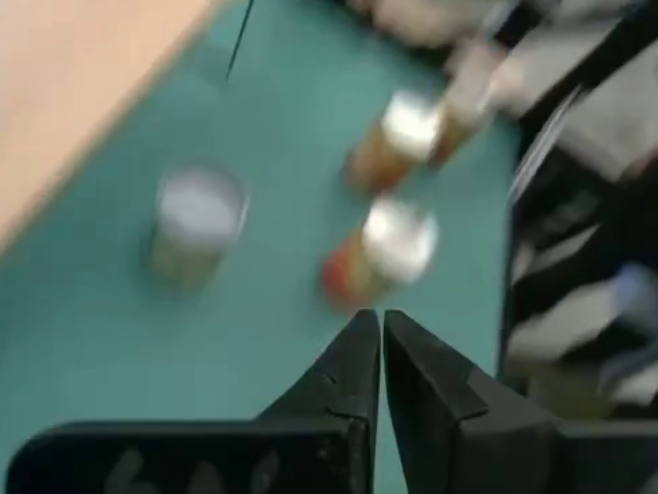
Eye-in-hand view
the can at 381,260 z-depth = 35.3 centimetres
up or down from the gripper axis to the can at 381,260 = down
